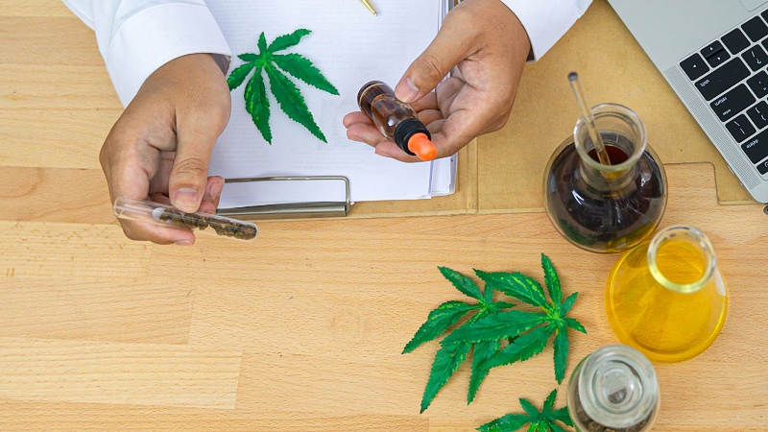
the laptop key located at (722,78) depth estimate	29.6 in
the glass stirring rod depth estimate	25.0 in
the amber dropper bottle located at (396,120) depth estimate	28.4 in
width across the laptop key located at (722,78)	1.4 in
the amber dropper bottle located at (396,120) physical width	1.1 in
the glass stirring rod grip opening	0.3 in
